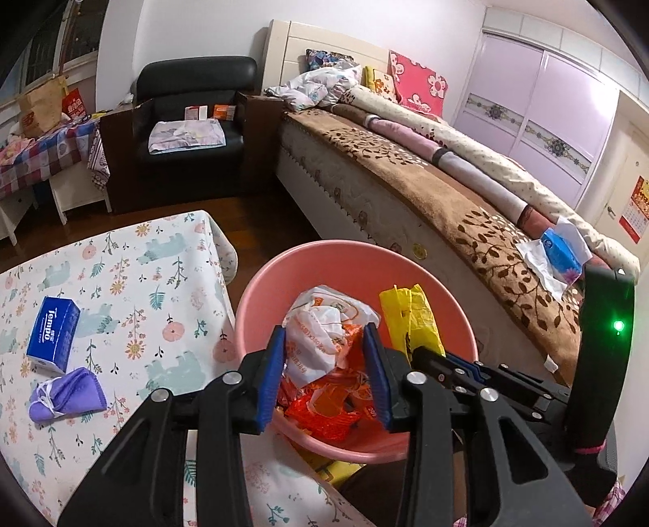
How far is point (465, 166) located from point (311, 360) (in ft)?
2.553

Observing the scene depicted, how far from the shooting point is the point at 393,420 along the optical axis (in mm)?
63

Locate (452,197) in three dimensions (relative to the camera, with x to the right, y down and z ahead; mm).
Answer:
(312, -172, 540)

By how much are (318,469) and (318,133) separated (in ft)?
3.156

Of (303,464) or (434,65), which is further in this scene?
(434,65)

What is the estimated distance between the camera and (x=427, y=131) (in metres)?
0.763

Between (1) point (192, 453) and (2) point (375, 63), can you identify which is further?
(2) point (375, 63)

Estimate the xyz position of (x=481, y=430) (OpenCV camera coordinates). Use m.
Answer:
(0.047, 0.049, 0.052)

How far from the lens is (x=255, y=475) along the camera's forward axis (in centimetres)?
12.3

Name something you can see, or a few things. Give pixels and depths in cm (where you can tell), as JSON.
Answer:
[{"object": "pink bin", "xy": [263, 292], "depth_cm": 21.7}, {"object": "blue tissue pack", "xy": [53, 332]}, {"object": "crumpled white-and-orange plastic bag", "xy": [324, 344], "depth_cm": 11.1}, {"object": "purple cloth", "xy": [69, 395]}, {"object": "floral tablecloth", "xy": [134, 292], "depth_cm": 20.4}]

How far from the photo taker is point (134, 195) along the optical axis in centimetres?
91.7

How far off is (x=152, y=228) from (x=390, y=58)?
2207 millimetres

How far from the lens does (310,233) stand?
113.2 cm

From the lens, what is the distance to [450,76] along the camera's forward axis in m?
1.836

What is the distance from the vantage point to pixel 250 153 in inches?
43.01

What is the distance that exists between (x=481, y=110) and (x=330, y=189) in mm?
2598

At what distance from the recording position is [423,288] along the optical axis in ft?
0.882

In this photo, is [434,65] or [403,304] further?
[434,65]
